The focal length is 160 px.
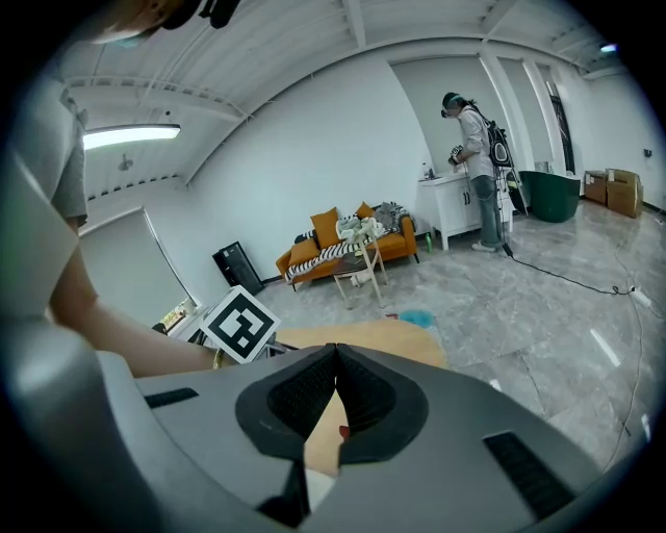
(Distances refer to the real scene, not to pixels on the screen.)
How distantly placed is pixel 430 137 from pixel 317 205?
175.6 cm

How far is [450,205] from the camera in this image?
1.389 metres

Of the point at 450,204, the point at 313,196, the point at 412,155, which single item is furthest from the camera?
the point at 313,196

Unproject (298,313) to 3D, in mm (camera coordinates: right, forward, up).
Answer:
(-439, 1712, -521)

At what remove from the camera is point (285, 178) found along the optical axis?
2040mm

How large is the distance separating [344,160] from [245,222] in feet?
6.390

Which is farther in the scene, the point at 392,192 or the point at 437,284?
the point at 392,192

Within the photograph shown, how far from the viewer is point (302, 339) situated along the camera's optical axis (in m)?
0.664

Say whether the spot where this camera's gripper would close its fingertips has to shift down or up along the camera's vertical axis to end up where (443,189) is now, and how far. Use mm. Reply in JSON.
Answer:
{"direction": "up", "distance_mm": 857}

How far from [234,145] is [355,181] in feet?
6.861

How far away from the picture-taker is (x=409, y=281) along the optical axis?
1433 millimetres

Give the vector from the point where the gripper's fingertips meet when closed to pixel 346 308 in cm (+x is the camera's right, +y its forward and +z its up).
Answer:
(9.5, 136.4, -33.6)

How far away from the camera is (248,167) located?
2.035 m

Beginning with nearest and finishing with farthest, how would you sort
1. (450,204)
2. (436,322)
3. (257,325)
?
(257,325), (436,322), (450,204)

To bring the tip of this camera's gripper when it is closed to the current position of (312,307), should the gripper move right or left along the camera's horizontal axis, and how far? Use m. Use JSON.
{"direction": "left", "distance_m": 0.264}

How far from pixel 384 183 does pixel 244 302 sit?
215.3cm

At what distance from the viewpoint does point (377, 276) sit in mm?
1751

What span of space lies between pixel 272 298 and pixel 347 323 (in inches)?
61.43

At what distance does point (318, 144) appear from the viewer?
175.2cm

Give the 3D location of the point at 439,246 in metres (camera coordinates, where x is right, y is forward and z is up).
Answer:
(1.278, 1.735, 0.273)

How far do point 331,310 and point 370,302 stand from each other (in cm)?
40.5

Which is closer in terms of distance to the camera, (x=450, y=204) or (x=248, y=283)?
(x=450, y=204)

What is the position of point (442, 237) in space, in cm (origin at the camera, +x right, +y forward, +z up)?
(121.2, 157.8, 34.7)

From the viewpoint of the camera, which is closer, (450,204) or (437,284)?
(437,284)

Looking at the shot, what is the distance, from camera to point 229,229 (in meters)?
2.608

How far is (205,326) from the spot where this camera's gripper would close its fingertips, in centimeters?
12.8

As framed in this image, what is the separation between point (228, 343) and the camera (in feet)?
0.432
